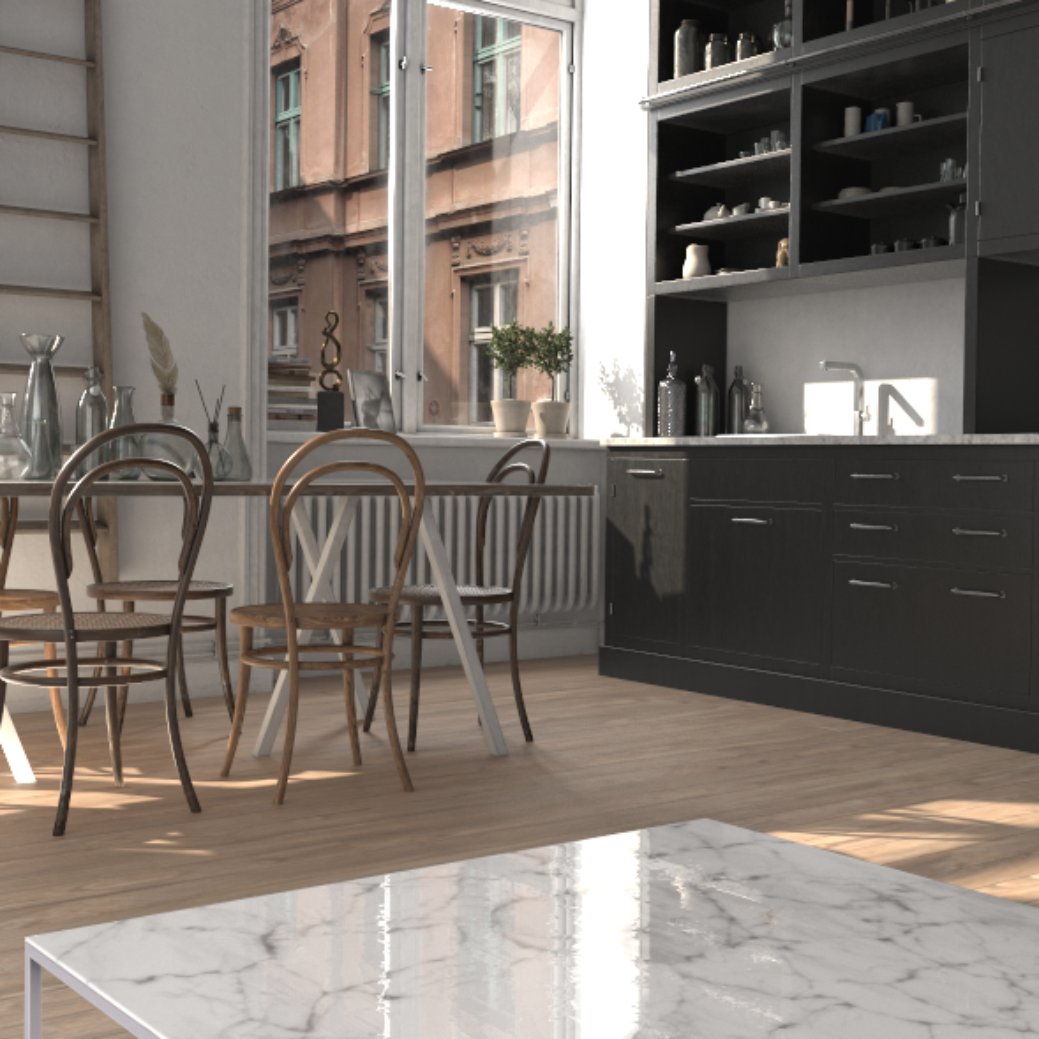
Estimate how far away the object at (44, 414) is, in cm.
419.7
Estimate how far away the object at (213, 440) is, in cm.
437.5
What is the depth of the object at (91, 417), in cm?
417.1
